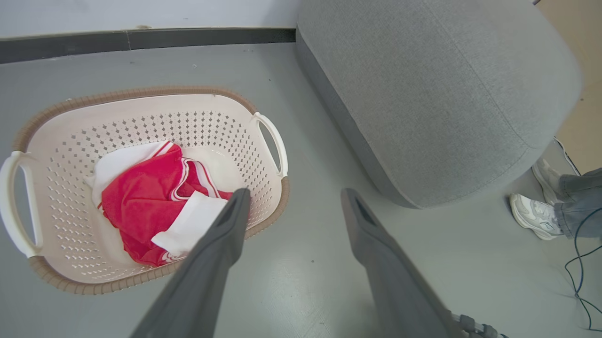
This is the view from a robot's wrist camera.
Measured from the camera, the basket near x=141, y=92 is 295 mm away.
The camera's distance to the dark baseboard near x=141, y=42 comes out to 480 mm.
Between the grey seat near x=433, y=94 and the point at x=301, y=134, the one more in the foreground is the grey seat near x=433, y=94.
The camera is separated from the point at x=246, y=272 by 406 mm.
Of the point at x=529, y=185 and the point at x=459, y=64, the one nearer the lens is the point at x=459, y=64.
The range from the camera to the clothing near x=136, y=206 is 334 mm.
